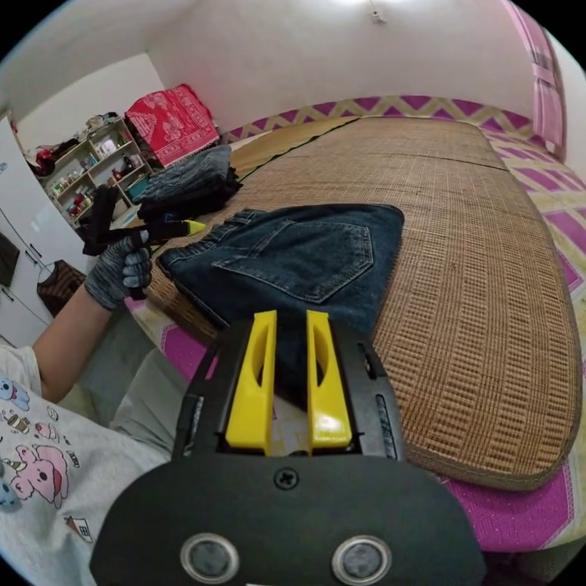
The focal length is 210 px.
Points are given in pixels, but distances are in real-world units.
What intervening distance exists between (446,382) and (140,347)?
235.5 cm

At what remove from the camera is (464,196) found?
1.237 ft

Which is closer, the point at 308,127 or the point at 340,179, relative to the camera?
the point at 340,179

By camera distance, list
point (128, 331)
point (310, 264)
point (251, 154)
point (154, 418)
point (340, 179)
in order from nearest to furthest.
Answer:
point (310, 264) < point (154, 418) < point (340, 179) < point (251, 154) < point (128, 331)

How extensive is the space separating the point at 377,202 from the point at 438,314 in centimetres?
29.7

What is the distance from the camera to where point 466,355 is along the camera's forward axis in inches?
7.88

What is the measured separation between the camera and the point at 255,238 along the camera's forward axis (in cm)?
39.5

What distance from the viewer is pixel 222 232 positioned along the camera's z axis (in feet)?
1.444

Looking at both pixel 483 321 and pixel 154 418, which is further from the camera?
pixel 154 418

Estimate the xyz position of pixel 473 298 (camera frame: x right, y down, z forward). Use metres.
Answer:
(0.260, 0.001, 0.241)

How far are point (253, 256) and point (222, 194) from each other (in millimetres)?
456

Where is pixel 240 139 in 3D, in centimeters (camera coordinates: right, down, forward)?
(-75.3, -223.6, 258.5)

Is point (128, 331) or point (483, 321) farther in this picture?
point (128, 331)

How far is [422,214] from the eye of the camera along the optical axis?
372mm

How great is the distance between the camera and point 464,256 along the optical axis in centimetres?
28.8

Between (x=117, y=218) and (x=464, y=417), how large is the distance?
3468mm

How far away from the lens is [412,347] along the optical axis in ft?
0.760

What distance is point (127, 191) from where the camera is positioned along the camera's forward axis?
2.253 metres

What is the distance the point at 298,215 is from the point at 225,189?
1.312ft

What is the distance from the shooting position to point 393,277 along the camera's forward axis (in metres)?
0.306

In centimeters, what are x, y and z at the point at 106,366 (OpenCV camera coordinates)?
(-211.4, 76.9, 174.3)

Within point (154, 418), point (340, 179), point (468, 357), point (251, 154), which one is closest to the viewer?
point (468, 357)

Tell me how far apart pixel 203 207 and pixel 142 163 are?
2.845 m
